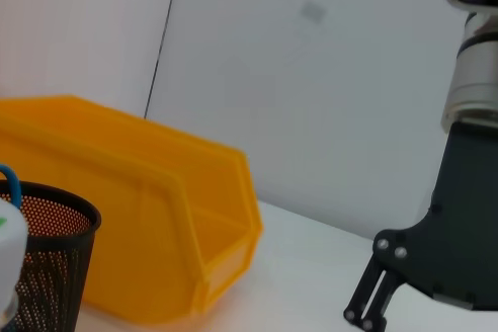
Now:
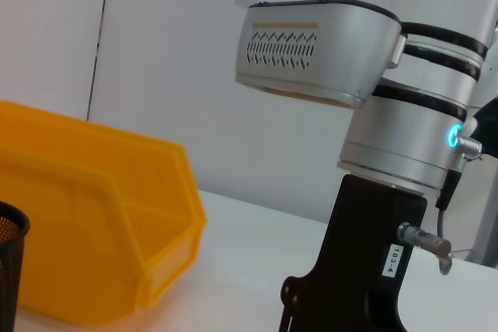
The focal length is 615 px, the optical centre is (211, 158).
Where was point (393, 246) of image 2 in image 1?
moved
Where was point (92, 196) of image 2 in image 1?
[158, 196]
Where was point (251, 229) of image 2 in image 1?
[303, 241]
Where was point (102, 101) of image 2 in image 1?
[161, 104]
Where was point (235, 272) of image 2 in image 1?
[287, 284]
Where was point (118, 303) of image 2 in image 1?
[175, 304]
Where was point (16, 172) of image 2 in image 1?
[86, 167]
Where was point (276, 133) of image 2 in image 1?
[334, 146]
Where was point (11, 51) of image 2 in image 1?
[81, 49]
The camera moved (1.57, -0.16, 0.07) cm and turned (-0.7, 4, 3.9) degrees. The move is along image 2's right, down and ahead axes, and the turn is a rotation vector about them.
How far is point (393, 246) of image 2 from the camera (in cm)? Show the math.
Match in image 1: it moved, so can't triangulate
Estimated depth ≈ 29.9 cm
